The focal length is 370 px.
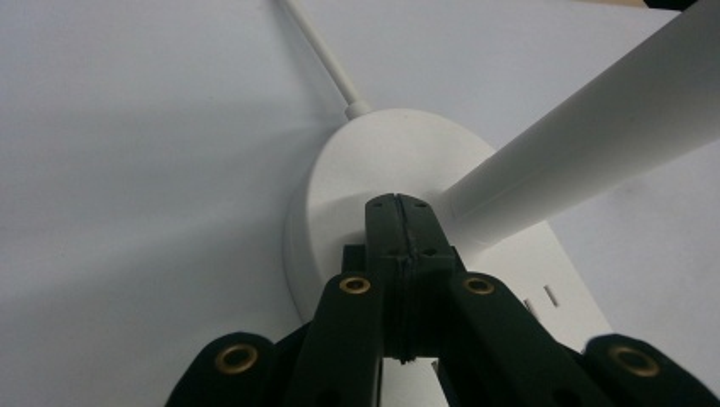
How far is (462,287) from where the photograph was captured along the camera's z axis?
71 millimetres

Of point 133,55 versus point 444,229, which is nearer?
point 444,229

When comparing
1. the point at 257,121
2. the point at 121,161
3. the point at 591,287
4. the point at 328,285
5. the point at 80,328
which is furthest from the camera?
the point at 591,287

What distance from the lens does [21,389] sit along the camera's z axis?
8.8 cm

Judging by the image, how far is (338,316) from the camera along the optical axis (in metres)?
0.062

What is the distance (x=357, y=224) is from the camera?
110 millimetres

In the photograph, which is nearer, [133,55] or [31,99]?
[31,99]

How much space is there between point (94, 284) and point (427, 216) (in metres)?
0.094

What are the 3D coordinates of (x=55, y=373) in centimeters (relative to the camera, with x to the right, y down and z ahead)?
(-7.6, 4.3, 9.1)

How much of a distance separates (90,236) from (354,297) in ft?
0.286

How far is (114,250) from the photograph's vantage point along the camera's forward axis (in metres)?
0.108

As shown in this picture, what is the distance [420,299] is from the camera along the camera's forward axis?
0.076m

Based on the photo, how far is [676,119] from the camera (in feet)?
0.204

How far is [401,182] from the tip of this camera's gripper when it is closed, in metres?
0.018

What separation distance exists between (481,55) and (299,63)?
5.20 inches

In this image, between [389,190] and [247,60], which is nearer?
[389,190]

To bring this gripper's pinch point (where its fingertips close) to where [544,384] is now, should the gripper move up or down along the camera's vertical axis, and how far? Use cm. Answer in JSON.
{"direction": "down", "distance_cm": 1.8}

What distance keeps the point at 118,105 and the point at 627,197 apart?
0.287 meters

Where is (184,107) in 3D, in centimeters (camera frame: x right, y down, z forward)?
(-6.5, -3.5, 13.6)

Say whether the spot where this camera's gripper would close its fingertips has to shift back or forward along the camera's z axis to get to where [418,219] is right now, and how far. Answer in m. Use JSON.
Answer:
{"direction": "back", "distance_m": 0.025}

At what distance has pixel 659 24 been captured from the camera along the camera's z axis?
437 mm

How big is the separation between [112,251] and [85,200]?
18 mm

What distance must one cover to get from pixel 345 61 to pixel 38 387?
0.165 metres

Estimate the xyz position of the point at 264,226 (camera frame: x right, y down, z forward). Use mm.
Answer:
(-33, 8, 129)

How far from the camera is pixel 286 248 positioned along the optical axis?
12.3cm

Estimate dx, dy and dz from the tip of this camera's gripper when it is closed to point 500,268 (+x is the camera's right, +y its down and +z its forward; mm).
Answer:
(38, 16, 13)

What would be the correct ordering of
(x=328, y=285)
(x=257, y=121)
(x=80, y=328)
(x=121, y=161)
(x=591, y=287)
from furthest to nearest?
(x=591, y=287), (x=257, y=121), (x=121, y=161), (x=80, y=328), (x=328, y=285)
